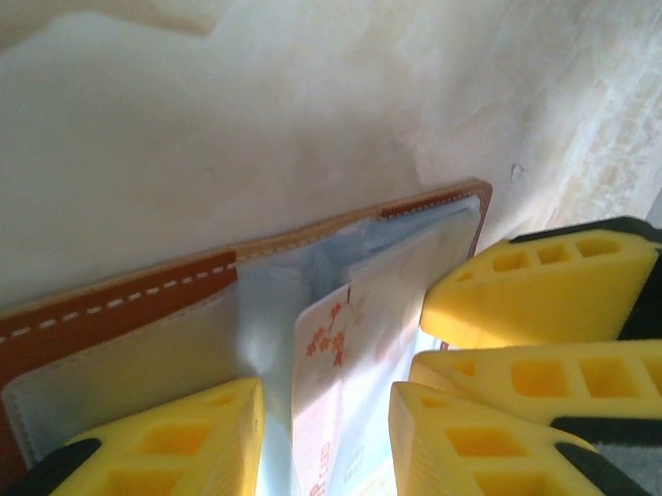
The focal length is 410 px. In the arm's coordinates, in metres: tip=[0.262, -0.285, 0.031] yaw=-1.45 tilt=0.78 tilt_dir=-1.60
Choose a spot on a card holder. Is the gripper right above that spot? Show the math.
Card holder: pixel (99, 353)
Going straight down, the gripper lands at: (320, 393)
Error right in the picture ≈ -0.037 m
Error up in the picture ≈ 0.029 m
Picture right, in the arm's axes = (cos(yaw), sin(yaw)) = (cos(-1.45), sin(-1.45)) = (0.121, -0.993)
Picture up, in the arm's axes = (-sin(yaw), cos(yaw)) = (0.993, 0.121)
Move = error right × picture right + error up × picture up = -0.037 × (0.121, -0.993) + 0.029 × (0.993, 0.121) = (0.024, 0.040) m
New position = tip + move = (0.262, -0.285) + (0.024, 0.040) = (0.286, -0.245) m
Length of the move = √(0.024² + 0.040²) = 0.047 m
Lined up (within 0.02 m)? 0.047 ≥ 0.02, so no
